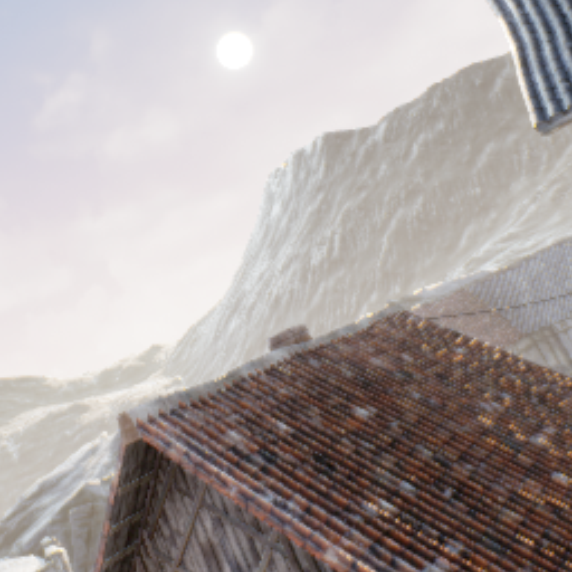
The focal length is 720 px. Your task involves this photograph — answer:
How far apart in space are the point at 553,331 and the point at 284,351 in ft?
92.0

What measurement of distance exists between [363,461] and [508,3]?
6088 millimetres

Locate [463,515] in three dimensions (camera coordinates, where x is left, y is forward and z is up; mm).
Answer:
(-1721, 8285, -2249)

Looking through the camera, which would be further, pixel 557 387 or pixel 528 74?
pixel 557 387

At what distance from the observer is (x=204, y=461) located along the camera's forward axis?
7760 mm

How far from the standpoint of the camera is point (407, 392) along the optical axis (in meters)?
11.0

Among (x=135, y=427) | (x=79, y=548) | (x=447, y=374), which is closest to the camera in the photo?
(x=135, y=427)

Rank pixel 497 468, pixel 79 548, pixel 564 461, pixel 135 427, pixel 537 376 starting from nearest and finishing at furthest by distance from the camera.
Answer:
pixel 135 427
pixel 497 468
pixel 564 461
pixel 537 376
pixel 79 548

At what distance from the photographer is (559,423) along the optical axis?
11.4m

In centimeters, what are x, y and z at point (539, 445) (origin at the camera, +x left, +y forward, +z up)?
(-316, 1043, -193)

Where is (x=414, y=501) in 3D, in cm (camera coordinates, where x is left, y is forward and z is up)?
(-124, 828, -215)

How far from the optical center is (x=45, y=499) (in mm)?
44802

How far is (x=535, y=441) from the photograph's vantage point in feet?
34.8

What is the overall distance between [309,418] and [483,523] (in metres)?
2.19

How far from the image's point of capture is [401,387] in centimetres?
1104

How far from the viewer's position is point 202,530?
869 centimetres

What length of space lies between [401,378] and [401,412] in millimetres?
1200

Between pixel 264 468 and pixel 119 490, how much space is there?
1.74 metres

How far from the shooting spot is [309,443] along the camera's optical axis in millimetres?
8808

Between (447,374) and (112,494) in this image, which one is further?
(447,374)

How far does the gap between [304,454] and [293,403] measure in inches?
45.9

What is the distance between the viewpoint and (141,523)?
9.11 metres

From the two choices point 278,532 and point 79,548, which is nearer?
point 278,532
